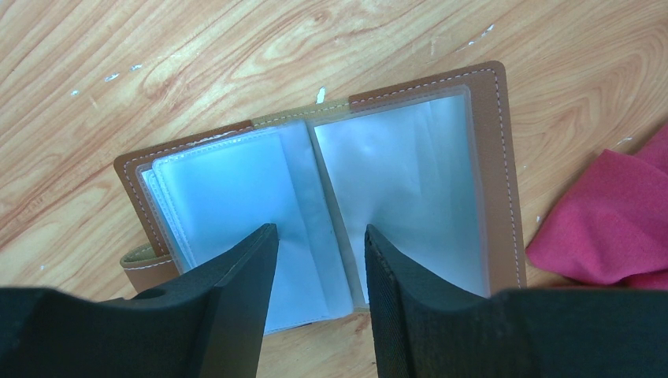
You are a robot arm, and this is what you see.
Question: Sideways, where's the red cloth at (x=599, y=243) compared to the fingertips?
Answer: Best guess: 12.4 cm right.

